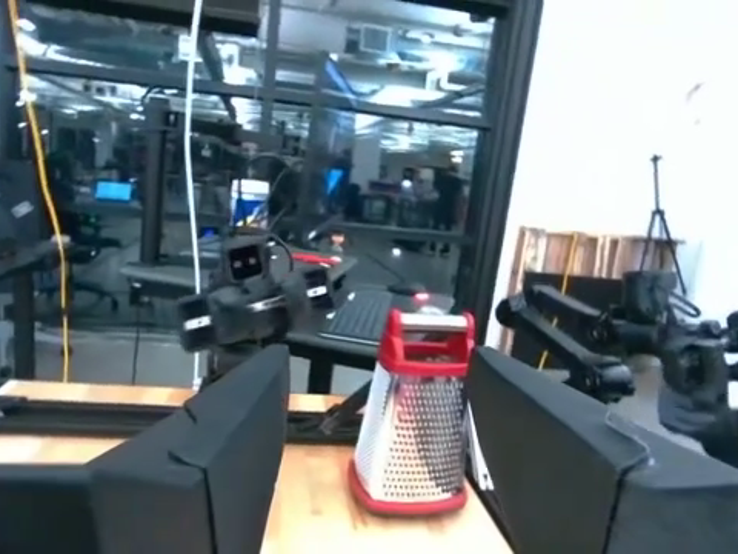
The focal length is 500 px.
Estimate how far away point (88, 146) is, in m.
3.293
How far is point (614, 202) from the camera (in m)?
3.094
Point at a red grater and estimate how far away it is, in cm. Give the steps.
Location: (412, 407)
Edge pixels: (405, 514), (417, 314)
Size in pixels = sqrt((417 - 405)^2 + (514 - 314)^2) = 200 px
Actual size: about 25.3 cm
Distance = focal length * actual size / size in pixels = 500 * 25.3 / 200 = 63.2 cm
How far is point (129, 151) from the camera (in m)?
3.369
